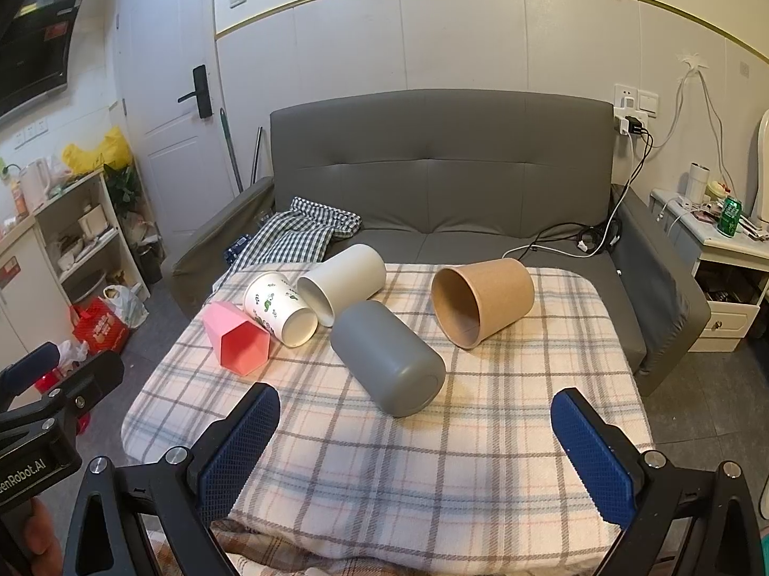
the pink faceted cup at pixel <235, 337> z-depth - 31.0 centimetres
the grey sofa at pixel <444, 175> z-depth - 94.3 centimetres
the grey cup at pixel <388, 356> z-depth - 26.7 centimetres
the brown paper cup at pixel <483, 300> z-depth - 30.5 centimetres
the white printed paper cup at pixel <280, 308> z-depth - 34.2 centimetres
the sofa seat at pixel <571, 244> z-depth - 90.3 centimetres
